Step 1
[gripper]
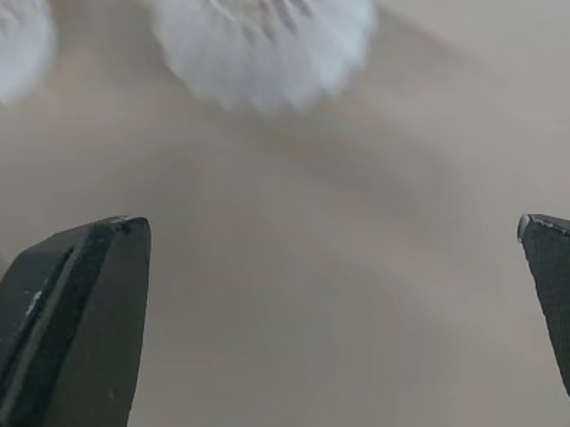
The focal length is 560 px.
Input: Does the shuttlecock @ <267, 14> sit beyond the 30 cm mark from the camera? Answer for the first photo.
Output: no
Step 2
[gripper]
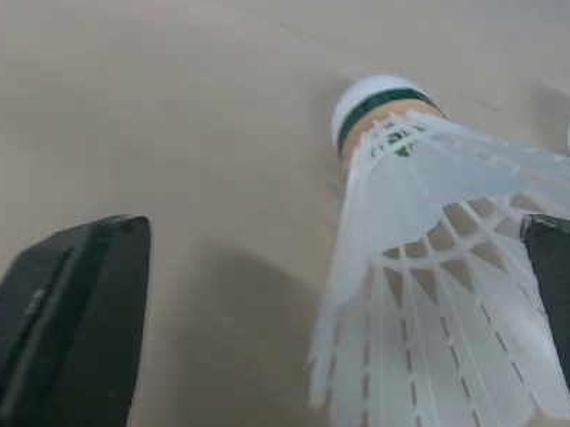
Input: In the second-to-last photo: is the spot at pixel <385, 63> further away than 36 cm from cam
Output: no
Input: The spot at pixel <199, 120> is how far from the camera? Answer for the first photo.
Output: Estimated at 17.5 cm.
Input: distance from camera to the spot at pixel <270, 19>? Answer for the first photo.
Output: The camera is 18.2 cm from the spot at pixel <270, 19>.
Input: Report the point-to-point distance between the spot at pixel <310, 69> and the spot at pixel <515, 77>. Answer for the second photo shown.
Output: It comes to 6.8 cm.
